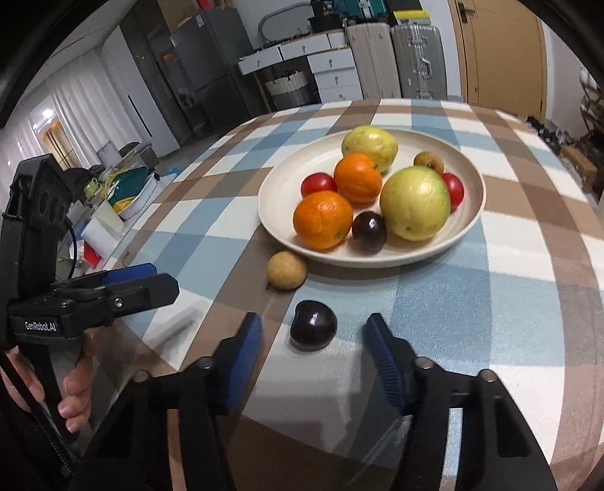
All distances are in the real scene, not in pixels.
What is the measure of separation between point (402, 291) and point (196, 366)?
125mm

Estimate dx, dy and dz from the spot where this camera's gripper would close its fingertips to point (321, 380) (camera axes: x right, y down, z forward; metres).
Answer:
(0.004, 0.032, -0.008)

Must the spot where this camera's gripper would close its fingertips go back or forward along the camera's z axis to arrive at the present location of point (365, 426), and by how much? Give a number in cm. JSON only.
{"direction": "back", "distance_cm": 3.1}

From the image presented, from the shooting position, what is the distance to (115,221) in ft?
1.856

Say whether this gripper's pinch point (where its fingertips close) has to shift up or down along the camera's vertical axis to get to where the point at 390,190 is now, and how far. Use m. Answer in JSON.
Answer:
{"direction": "up", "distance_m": 0.082}

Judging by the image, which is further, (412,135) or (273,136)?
(273,136)

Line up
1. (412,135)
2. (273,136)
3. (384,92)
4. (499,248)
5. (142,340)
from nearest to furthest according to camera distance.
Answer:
(499,248)
(142,340)
(412,135)
(273,136)
(384,92)

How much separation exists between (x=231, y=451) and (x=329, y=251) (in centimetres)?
15.5

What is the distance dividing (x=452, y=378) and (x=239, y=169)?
14.36 inches

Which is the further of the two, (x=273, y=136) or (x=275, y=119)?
(x=275, y=119)

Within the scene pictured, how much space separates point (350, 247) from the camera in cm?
16.7

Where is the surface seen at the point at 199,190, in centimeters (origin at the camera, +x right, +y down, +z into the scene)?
(-18.4, -11.5, 33.0)

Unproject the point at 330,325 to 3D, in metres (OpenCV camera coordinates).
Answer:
(0.010, 0.036, 0.127)

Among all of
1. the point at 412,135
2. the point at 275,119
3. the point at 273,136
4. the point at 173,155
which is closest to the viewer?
the point at 412,135

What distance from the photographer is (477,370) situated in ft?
0.316

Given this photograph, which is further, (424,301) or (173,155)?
(173,155)

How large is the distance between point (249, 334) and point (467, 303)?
0.131 metres

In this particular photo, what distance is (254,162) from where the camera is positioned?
330 millimetres

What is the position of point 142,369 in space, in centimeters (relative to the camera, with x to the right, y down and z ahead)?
(-15.4, 9.6, 14.9)

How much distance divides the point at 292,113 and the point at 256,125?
0.092 m

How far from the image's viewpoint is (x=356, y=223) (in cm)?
15.3

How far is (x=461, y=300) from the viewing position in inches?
4.97

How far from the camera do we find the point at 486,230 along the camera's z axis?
0.494 feet

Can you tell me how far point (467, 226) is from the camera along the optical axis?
0.405 feet

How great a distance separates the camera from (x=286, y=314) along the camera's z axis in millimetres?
155

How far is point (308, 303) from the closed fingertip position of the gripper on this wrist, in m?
0.013

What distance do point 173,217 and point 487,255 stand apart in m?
0.381
